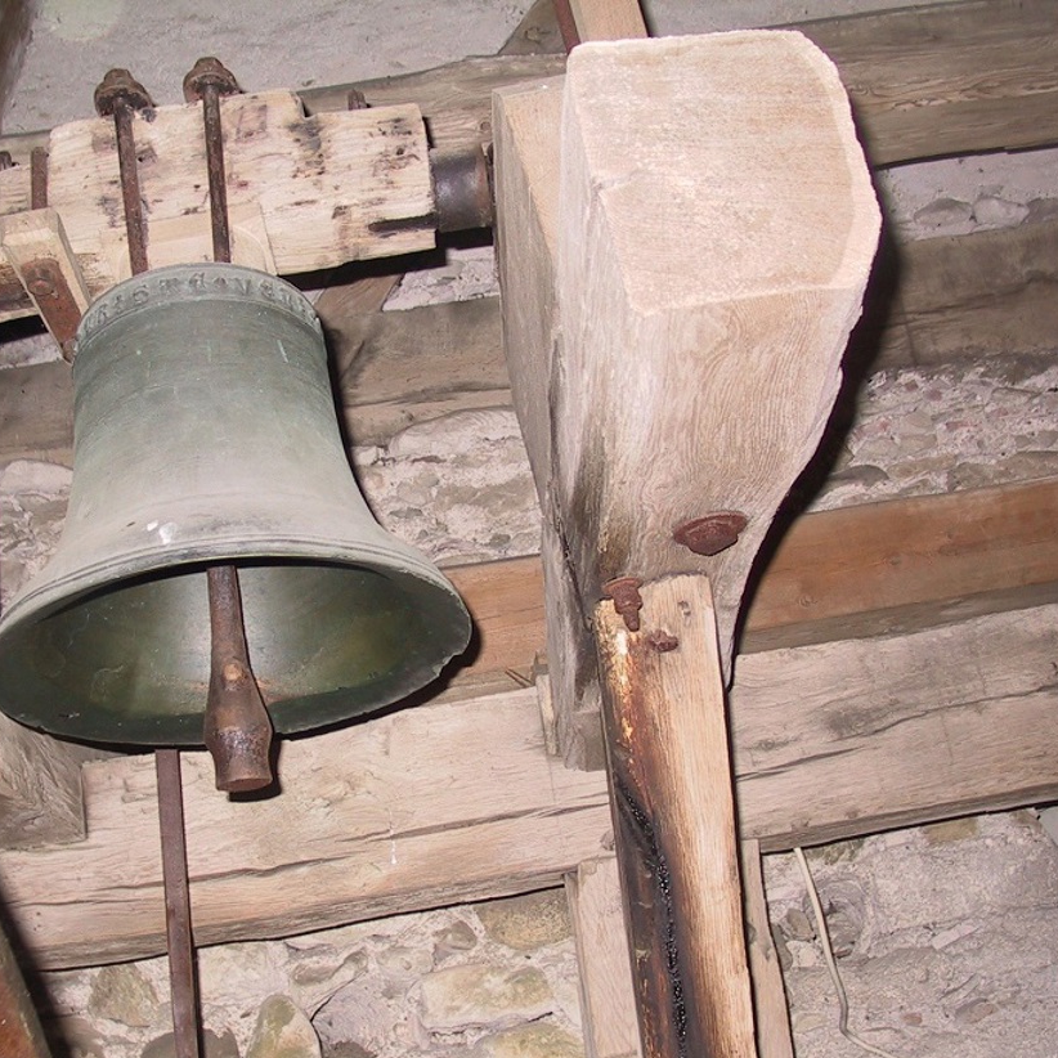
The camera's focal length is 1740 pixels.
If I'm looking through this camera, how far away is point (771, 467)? 161.1 centimeters.
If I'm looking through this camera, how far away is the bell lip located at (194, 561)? 180.1 centimeters.
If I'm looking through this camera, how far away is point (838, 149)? 149.8 centimeters.
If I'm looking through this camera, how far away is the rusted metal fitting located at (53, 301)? 202.1 centimeters.
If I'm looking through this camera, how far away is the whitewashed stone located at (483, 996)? 255.2 centimeters.
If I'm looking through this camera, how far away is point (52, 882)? 233.7 centimeters.
